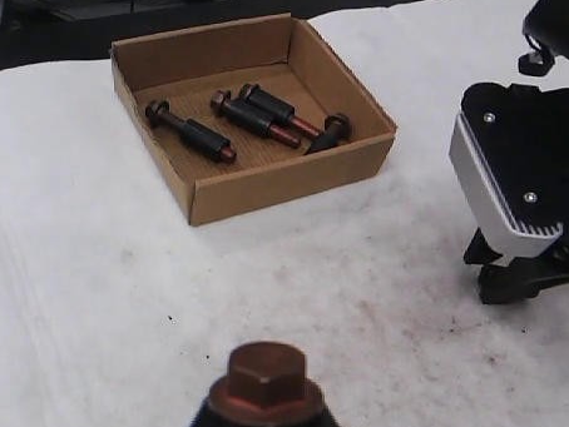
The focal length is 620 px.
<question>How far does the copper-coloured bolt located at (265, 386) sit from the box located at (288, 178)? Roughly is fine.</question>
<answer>roughly 32 centimeters</answer>
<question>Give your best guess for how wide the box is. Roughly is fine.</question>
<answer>roughly 17 centimeters</answer>
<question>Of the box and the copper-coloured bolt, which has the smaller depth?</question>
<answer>the copper-coloured bolt</answer>
